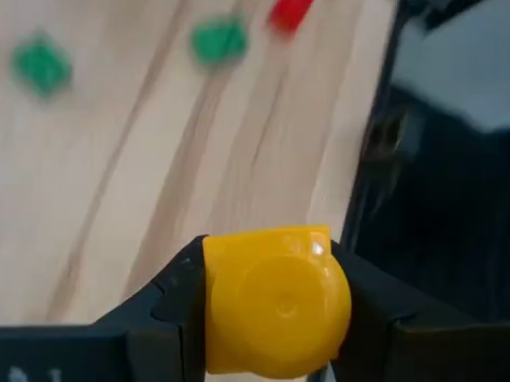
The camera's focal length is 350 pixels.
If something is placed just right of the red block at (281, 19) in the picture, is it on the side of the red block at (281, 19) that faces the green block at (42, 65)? no
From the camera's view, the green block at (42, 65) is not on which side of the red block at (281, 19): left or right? right
